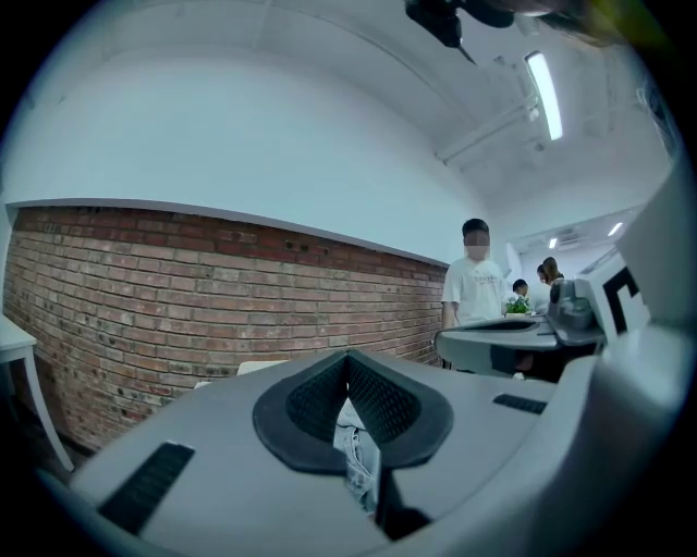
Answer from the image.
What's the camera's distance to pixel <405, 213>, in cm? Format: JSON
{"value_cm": 101.0}
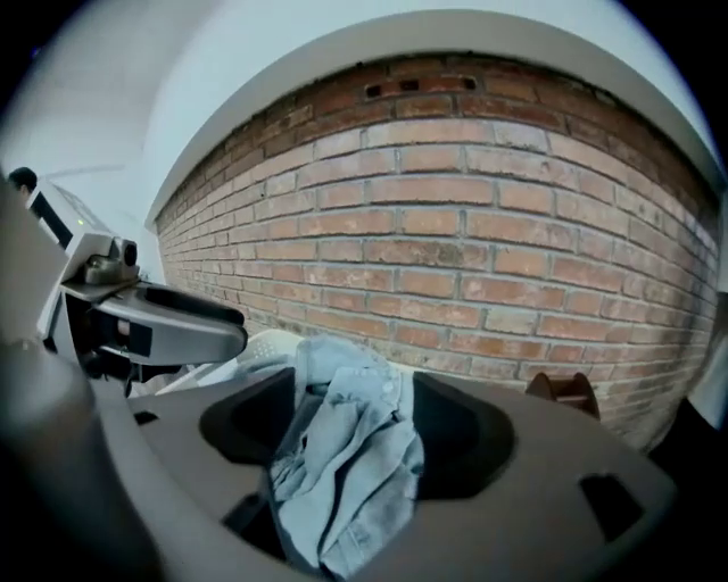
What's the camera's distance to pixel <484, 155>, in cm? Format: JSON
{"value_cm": 21.0}
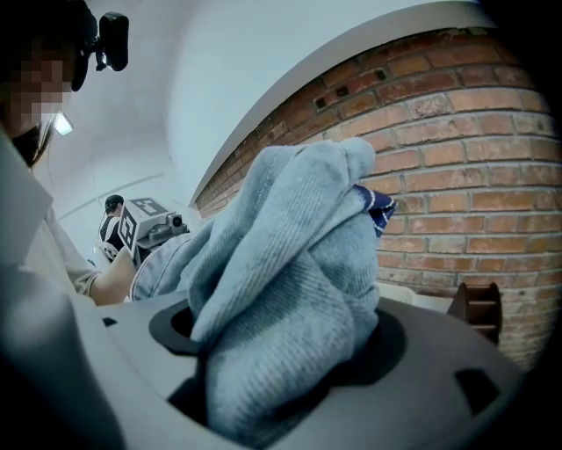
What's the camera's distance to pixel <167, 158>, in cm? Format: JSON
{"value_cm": 180.4}
